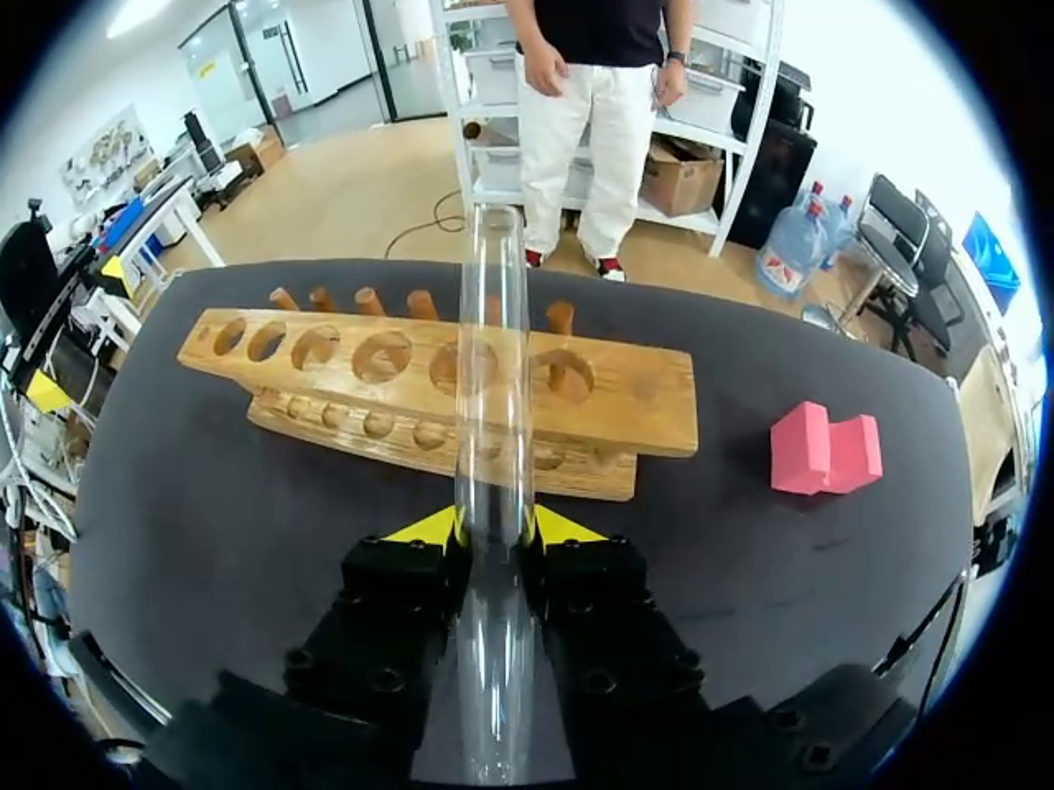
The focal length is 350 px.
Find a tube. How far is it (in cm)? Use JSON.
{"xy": [491, 481], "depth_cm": 8.8}
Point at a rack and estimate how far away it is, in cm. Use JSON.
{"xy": [458, 116], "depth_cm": 100.5}
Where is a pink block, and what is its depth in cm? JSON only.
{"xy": [799, 435], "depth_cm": 14.0}
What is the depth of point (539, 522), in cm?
9.2
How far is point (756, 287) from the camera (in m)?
1.22
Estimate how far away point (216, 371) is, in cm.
12.0
